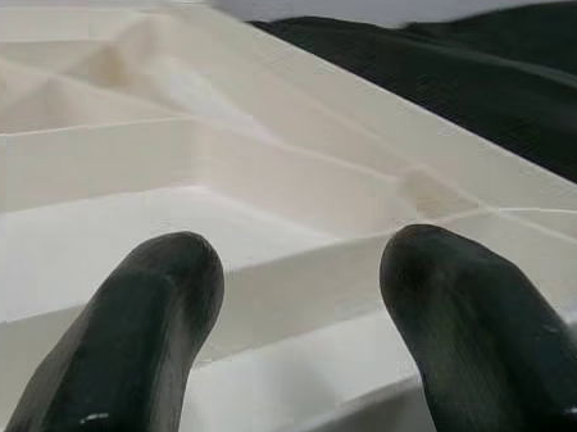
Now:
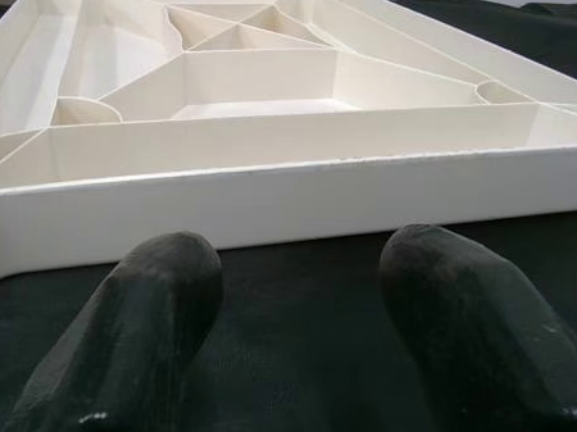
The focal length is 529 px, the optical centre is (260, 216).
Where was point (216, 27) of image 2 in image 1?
[19, 83]
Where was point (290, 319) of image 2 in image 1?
out of view
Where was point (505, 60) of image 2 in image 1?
[421, 127]
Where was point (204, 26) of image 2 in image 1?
[4, 80]
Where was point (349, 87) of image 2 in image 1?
[216, 175]
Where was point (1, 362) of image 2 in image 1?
out of view
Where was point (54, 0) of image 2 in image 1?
out of view
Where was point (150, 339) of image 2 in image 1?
on the gripper
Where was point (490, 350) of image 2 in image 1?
on the gripper
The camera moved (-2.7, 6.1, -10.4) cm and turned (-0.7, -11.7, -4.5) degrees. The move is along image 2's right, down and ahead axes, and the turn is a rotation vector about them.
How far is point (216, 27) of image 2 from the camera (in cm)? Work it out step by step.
In image 1: (19, 83)
Lens distortion: small
Without the rotation = (19, 83) rotated by (0.7, 11.7, 4.5) degrees = (150, 72)
Parallax in x = 150 - 216 = -66 px
Pixels from centre = 150 - 260 = -110 px
Depth = (focal length · move right - pixels from centre · move ahead) / parallax = (529 · (-2.7) - (-110) · (-10.4)) / (-66) = (-1428.3 - 1144) / (-66) = -2572.3 / (-66) = 39.0 cm
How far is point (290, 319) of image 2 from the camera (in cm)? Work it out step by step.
In image 1: out of view, so can't triangulate
Depth by eye ≈ 16.2 cm
